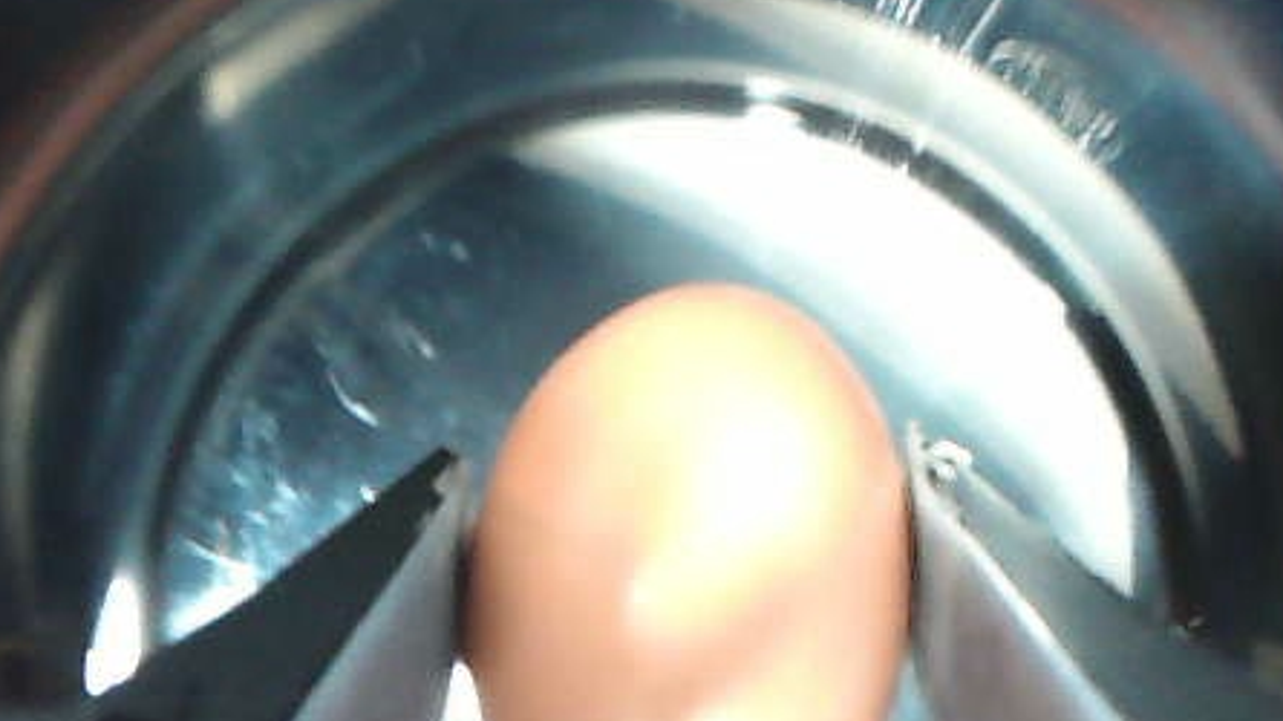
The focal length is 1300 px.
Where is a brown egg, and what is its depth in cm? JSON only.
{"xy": [690, 563], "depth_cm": 10.2}
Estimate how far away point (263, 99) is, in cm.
15.4
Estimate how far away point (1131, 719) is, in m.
0.083
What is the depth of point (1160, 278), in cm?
17.0
